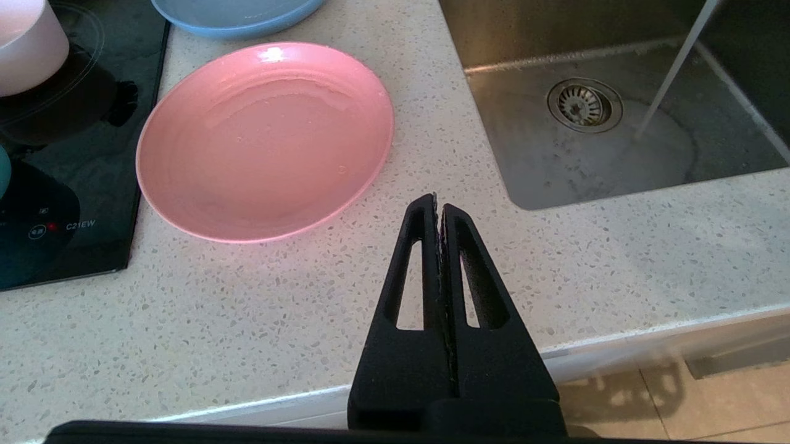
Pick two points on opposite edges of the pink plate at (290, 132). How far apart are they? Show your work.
Actual size ≈ 20.5 cm
Opposite edges: (141, 189), (388, 96)
Size in pixels = sqrt((388 - 141)^2 + (189 - 96)^2) = 264 px
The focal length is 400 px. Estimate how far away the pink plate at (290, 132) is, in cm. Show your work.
Depth = focal length * actual size / size in pixels = 400 * 20.5 / 264 = 31.1 cm
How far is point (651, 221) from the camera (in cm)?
29.3
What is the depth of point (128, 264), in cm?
30.0
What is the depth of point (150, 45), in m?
0.410
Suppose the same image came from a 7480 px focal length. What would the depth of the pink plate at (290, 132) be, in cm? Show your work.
Depth = focal length * actual size / size in pixels = 7480 * 20.5 / 264 = 580.8 cm
